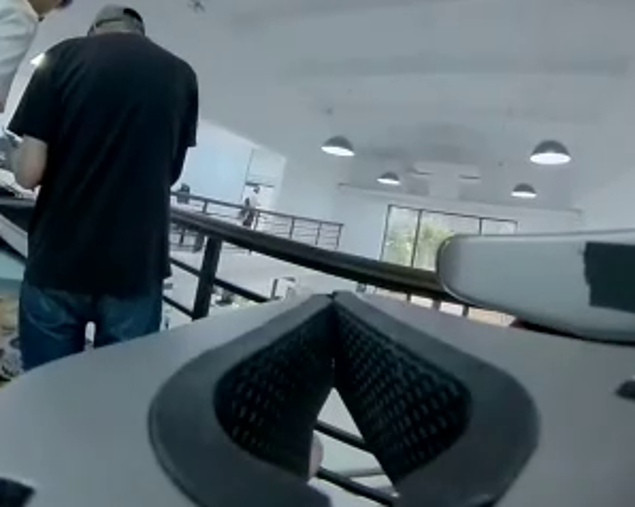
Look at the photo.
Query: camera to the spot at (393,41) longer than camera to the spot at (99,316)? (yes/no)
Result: Yes.
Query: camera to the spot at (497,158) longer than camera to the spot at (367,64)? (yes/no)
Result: Yes.
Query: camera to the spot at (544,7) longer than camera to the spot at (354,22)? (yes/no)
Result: No.
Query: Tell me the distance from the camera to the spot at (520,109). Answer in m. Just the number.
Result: 4.30
